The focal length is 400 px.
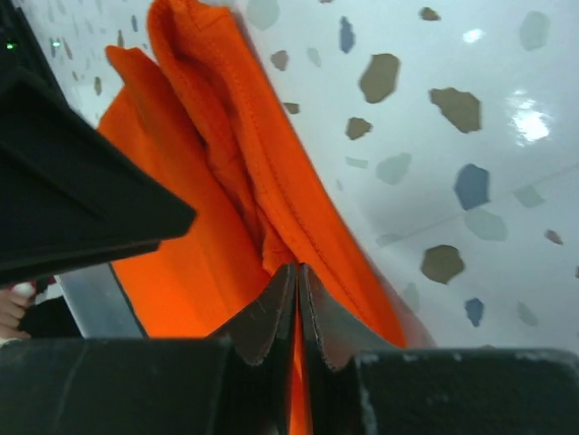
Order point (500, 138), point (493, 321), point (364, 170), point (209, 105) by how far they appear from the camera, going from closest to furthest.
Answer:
1. point (500, 138)
2. point (493, 321)
3. point (364, 170)
4. point (209, 105)

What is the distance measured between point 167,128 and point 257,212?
0.202 ft

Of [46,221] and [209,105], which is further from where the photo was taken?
[209,105]

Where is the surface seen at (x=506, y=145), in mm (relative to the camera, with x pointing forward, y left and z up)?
(116, -64, 21)

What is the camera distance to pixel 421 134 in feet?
0.445

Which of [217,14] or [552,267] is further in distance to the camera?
[217,14]

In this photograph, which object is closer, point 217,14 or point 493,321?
point 493,321

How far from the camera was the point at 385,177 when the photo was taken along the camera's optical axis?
0.500 feet

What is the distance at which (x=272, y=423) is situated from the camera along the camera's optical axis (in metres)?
0.059

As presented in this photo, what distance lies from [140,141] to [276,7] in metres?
0.110

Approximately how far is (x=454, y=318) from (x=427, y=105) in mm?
80

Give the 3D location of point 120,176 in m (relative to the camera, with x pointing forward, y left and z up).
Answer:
(0.154, 0.065, 0.016)

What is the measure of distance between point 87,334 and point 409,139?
819 mm

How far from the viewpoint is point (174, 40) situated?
193 millimetres

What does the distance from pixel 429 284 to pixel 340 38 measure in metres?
0.099

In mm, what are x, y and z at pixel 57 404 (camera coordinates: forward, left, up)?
(31, 18, -14)

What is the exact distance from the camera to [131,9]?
0.254m

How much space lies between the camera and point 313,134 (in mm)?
173

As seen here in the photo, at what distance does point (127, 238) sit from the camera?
151mm

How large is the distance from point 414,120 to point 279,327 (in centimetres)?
8.8

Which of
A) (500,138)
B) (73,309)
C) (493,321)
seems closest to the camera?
(500,138)

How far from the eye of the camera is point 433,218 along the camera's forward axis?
143 mm

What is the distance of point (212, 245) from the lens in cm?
20.0
